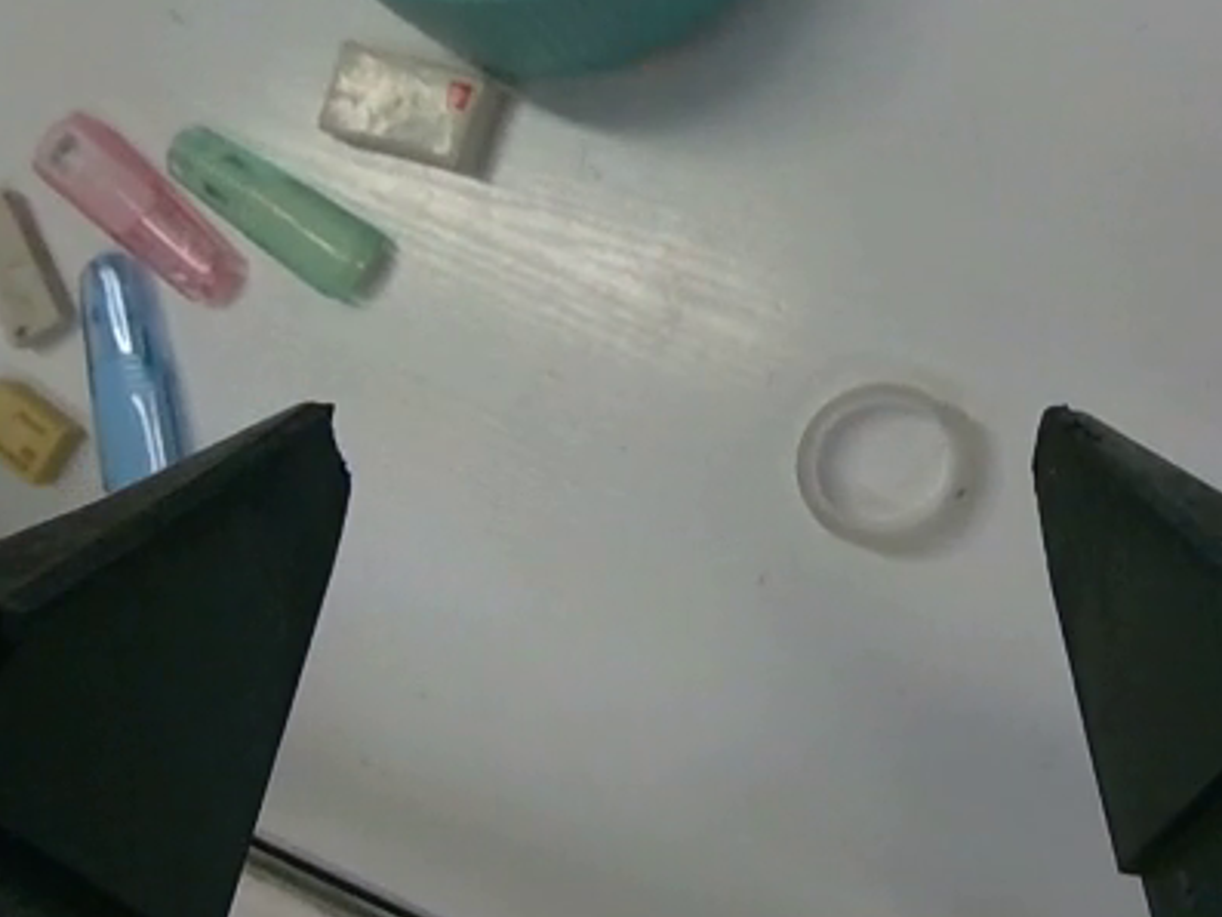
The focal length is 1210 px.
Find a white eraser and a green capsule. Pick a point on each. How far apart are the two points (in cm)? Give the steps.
White eraser: pixel (420, 109), depth ≈ 39.3 cm
Green capsule: pixel (330, 247), depth ≈ 39.4 cm
Offset across the image ≈ 5.4 cm
Depth offset = 39.4 - 39.3 = 0.1 cm
Straight-line distance = √(offset across the image² + depth offset²) = √(5.4² + 0.1²) = 5.4 cm
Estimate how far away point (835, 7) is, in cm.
39.6
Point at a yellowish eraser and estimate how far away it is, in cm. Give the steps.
Pixel: (16, 423)
Opposite edges: (3, 459), (47, 400)
Span in the image = √((47 - 3)² + (459 - 400)²) = 74 px
Real span ≈ 2.4 cm
Distance from the camera = focal length × real span / span in the image = 1210 × 2.4 / 74 = 39.2 cm
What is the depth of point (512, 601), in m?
0.38
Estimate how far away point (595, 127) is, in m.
0.40
